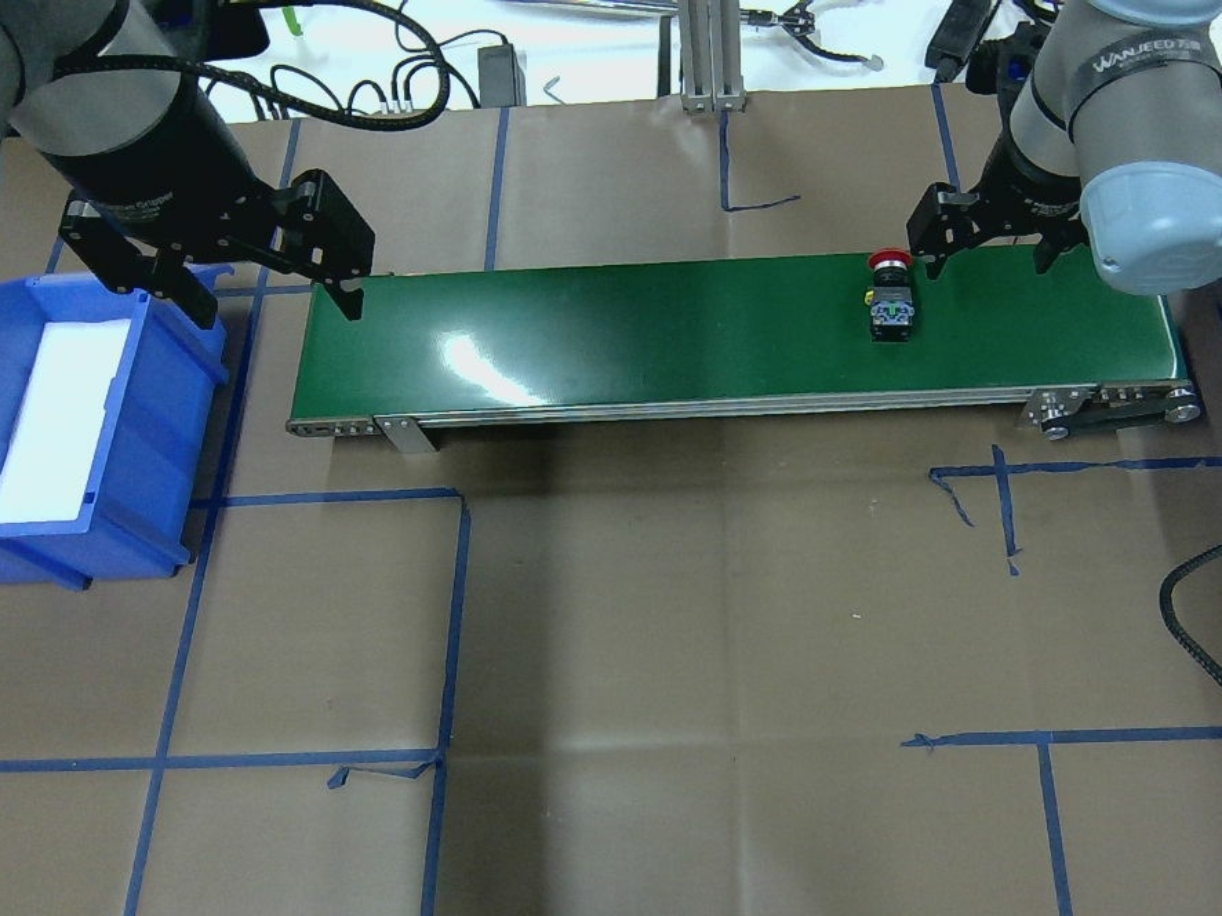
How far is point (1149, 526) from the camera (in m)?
0.843
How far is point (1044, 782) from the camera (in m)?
0.765
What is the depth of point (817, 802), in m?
0.767
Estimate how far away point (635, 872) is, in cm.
74.9
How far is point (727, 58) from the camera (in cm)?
100.4
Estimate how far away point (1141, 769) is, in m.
0.765
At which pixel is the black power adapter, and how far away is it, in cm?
(502, 79), 121.0 cm
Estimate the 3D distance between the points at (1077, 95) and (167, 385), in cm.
78.6
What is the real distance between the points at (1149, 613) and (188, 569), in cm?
85.0
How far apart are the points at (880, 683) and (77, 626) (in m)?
0.713
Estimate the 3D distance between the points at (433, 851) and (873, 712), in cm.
37.0
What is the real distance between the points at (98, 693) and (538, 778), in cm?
39.7
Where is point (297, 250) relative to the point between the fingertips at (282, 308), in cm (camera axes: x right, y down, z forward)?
3.6, -1.9, -6.4
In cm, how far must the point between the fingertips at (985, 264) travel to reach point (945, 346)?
8.6
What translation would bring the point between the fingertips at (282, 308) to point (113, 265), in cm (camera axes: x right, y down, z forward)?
-6.3, -1.1, -6.4
